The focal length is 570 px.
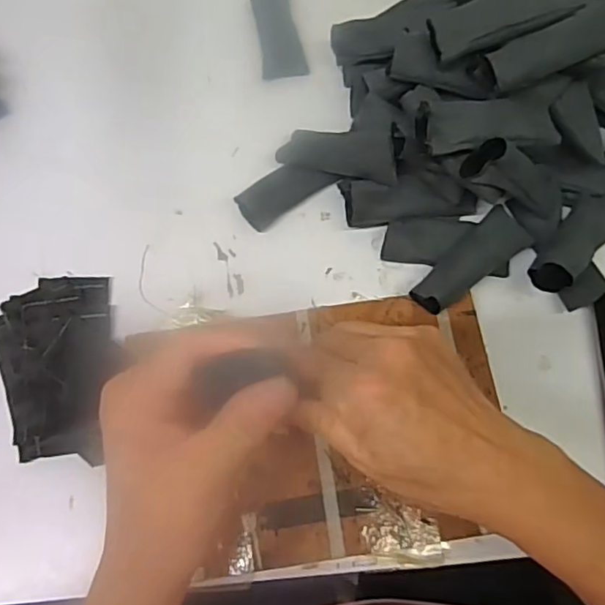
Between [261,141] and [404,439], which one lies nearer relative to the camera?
[404,439]

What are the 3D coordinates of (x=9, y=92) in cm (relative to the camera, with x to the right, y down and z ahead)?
(-27.7, -19.8, 52.5)

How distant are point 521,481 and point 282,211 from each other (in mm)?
303

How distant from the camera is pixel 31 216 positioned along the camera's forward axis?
49.3 cm

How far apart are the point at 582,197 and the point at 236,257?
290 millimetres

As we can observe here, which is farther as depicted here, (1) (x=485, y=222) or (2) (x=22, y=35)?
(2) (x=22, y=35)

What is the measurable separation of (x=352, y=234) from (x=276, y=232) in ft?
0.209

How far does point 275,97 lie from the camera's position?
1.715 ft

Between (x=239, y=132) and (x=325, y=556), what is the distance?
35.6 centimetres

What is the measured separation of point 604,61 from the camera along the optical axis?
0.397 meters

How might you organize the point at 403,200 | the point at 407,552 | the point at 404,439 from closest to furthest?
the point at 404,439, the point at 407,552, the point at 403,200

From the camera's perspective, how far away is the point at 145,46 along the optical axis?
543 mm

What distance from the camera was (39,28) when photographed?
55.0 cm

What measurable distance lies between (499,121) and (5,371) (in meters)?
0.416

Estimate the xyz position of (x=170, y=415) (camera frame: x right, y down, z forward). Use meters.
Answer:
(-0.050, 0.042, 0.217)

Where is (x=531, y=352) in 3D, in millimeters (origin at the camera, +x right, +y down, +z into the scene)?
(177, 39, 445)

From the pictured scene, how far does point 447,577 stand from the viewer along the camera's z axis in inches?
22.22

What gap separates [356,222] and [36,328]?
268mm

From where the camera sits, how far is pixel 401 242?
1.515 feet

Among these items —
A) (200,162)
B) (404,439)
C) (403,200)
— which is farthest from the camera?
(200,162)

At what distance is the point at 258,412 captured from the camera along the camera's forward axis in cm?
21.8

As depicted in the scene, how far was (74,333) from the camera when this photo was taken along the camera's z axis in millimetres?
451
